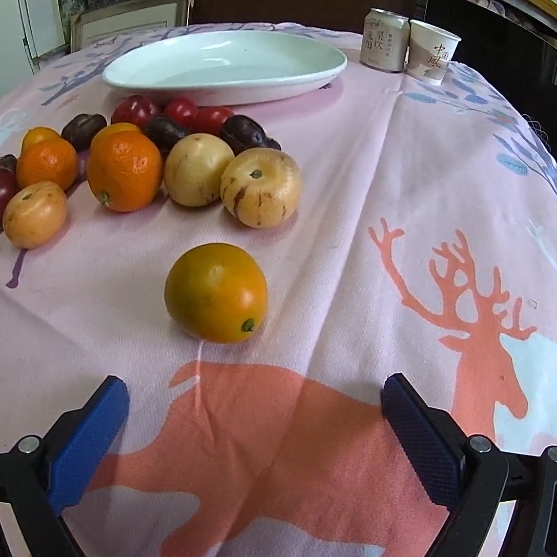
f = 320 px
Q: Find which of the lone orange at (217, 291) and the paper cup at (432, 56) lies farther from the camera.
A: the paper cup
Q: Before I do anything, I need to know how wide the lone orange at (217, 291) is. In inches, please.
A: 1.5 inches
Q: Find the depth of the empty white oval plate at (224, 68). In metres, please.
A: 0.294 metres
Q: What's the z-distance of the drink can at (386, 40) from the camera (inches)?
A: 11.5 inches
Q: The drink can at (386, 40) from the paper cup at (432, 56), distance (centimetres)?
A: 6.5 centimetres
